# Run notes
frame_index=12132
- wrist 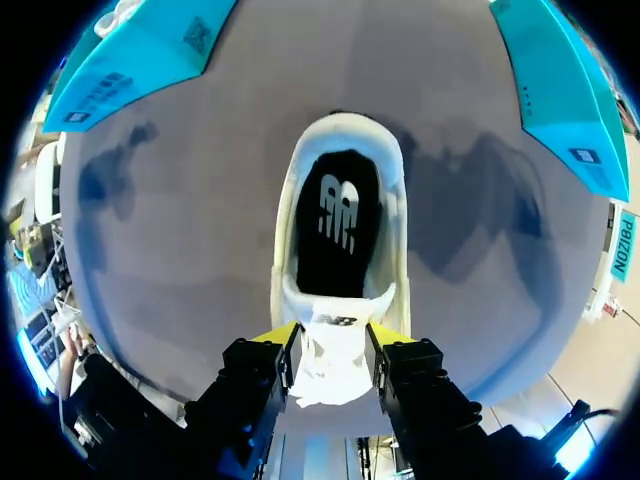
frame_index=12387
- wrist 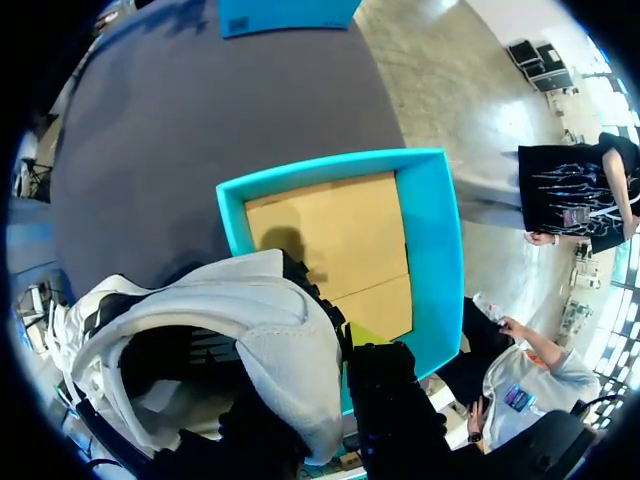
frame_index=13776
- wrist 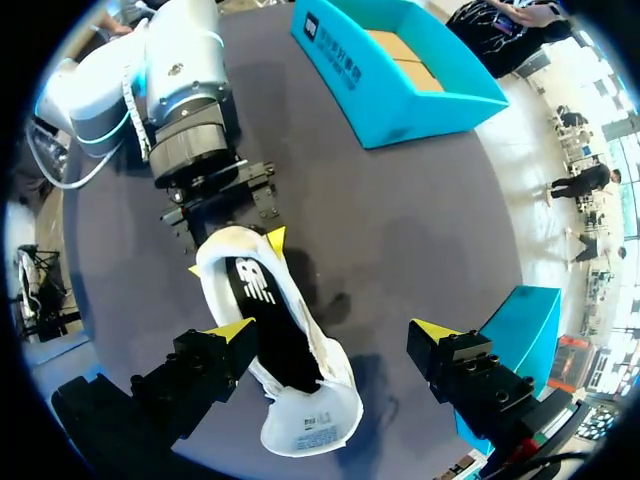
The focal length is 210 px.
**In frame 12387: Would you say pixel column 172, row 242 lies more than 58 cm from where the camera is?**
No.

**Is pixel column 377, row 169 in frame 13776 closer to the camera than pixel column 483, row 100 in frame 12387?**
Yes.

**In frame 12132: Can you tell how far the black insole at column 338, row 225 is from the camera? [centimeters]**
16.1 cm.

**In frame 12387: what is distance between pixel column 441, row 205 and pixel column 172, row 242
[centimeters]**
45.2 cm.

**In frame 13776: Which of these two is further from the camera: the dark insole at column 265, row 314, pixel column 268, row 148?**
Pixel column 268, row 148.

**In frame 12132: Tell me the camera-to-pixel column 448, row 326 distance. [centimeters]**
23.9 cm.

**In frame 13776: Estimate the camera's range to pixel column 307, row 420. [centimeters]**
13.3 cm.

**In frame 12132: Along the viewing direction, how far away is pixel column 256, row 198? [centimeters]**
19.0 cm.

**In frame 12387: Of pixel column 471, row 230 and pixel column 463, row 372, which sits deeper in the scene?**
Pixel column 471, row 230.

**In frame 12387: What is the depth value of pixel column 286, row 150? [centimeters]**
32.8 cm.

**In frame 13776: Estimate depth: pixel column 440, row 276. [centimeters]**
31.9 cm.

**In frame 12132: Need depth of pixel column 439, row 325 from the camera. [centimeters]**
23.7 cm.

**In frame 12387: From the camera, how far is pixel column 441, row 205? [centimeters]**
29.2 cm.

